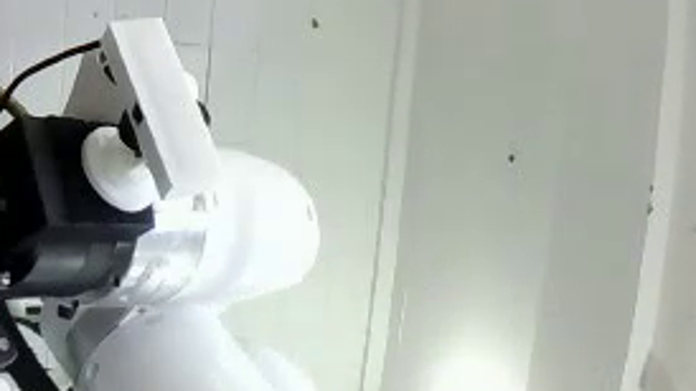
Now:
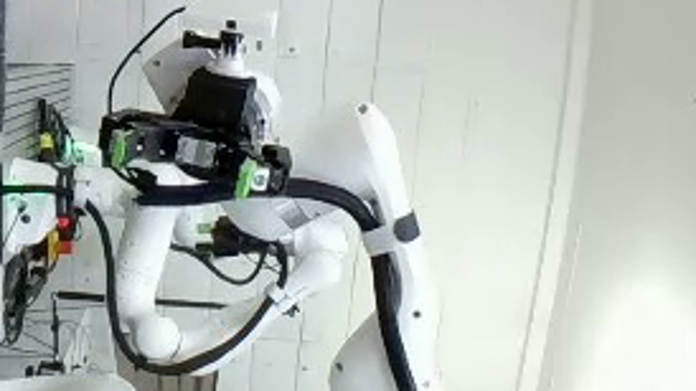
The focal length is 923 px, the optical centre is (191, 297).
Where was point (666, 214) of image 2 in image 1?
[486, 269]
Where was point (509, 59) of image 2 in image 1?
[331, 130]
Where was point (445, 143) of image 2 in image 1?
hidden
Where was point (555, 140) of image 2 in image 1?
[378, 207]
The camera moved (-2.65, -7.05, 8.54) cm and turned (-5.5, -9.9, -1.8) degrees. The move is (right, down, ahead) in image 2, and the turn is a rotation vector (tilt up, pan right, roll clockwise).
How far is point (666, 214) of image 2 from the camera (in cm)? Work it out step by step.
Same point in image 1: (486, 269)
Lens distortion: too large to triangulate
Estimated depth ≈ 281.5 cm
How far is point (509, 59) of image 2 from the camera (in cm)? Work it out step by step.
Same point in image 1: (331, 130)
Lens distortion: too large to triangulate
Estimated depth ≈ 361.4 cm
